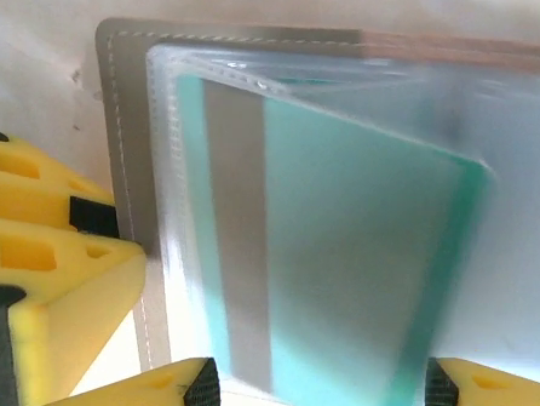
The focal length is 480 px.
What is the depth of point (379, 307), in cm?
11.1
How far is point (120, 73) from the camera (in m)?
0.12
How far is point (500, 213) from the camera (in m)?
0.10
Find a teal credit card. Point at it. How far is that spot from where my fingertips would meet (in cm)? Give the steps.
Where the fingertips would meet: pixel (323, 381), depth: about 9.3 cm
Teal credit card: pixel (332, 233), depth: about 10.8 cm
Ahead = object depth - fingertip depth = 10.8 - 9.3 = 1.5 cm
Right of the fingertips: about 0.2 cm
Down from the fingertips: about -2.8 cm
Straight-line distance = sqrt(ahead^2 + right^2 + down^2) = sqrt(1.5^2 + 0.2^2 + (-2.8)^2) = 3.2 cm
